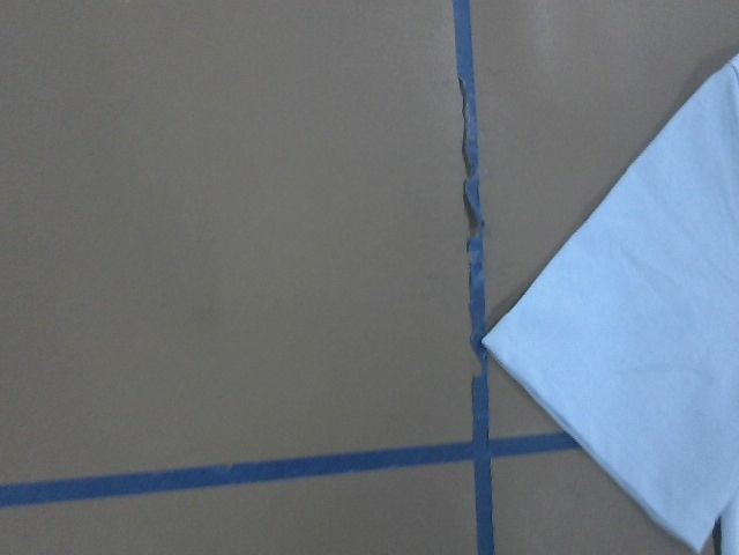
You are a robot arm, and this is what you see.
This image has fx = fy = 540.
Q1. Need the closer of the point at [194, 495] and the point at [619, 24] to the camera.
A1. the point at [194, 495]

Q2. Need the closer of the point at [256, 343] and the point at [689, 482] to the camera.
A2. the point at [256, 343]

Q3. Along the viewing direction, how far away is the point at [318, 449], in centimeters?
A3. Depth: 27.8 cm.

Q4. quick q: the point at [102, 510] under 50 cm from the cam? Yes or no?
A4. yes

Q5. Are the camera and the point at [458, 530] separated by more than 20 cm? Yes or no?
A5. yes

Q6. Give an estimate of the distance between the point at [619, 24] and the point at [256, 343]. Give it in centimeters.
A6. Around 29.2 cm, point to point.

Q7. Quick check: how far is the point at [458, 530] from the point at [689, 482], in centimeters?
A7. roughly 14.5 cm

